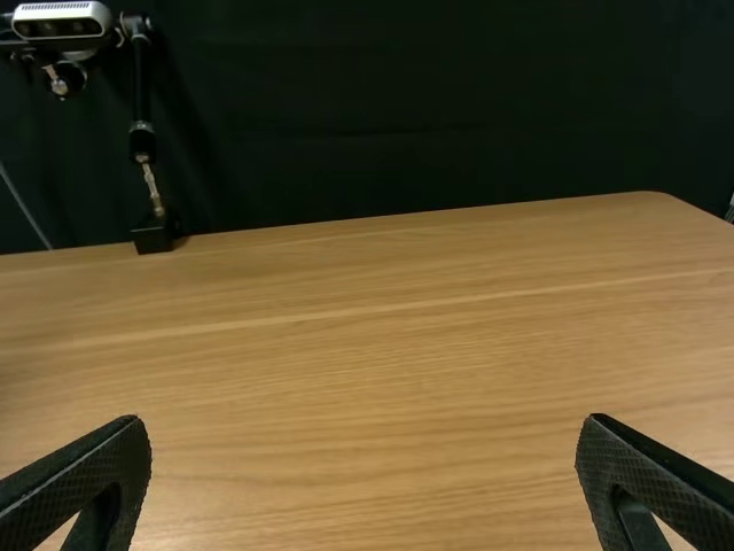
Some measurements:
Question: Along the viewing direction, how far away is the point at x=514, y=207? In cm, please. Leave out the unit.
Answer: 62.0

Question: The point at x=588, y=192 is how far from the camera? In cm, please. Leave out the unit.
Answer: 72.3

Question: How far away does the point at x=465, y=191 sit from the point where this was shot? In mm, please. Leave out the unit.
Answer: 716

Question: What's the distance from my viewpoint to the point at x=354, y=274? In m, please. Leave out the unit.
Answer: 0.484

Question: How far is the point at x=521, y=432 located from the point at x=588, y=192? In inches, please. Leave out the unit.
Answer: 22.3

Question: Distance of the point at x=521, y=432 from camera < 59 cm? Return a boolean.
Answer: true

